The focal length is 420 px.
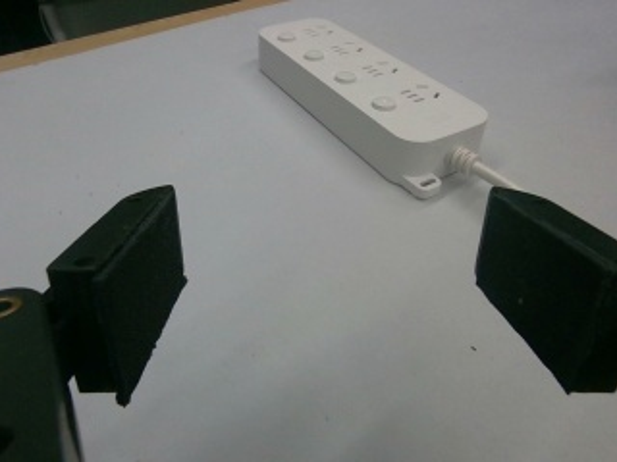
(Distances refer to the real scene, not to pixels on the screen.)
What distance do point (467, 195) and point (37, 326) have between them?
0.747 feet

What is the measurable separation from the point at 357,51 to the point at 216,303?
22.7 centimetres

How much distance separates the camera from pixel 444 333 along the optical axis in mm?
178

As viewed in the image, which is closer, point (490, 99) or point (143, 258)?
point (143, 258)

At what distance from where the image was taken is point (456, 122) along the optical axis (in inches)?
9.58

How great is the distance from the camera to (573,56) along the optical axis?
1.271 feet

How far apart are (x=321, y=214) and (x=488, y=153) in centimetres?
12.6

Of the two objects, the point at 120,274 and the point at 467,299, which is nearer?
the point at 120,274

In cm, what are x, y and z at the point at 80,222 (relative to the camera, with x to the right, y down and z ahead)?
(-12.6, -0.5, 22.7)

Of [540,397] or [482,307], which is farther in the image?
[482,307]

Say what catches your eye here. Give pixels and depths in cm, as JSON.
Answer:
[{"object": "power strip", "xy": [369, 87], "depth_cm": 27.5}]

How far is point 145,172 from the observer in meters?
0.26

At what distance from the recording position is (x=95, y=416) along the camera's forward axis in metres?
0.15

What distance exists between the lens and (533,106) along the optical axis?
319 millimetres

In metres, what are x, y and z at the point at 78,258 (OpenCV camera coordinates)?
(-0.040, 0.005, 0.072)

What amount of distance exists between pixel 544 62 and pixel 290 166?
10.84 inches

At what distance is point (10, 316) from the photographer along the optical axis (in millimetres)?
65

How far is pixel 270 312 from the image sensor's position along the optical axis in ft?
0.61
